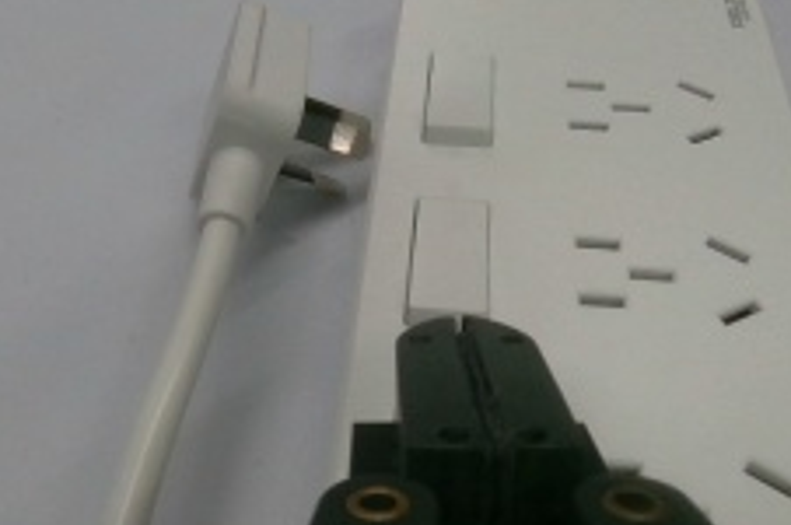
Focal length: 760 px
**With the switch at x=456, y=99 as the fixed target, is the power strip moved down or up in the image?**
up

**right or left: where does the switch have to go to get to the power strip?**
right

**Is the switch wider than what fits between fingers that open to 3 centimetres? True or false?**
False

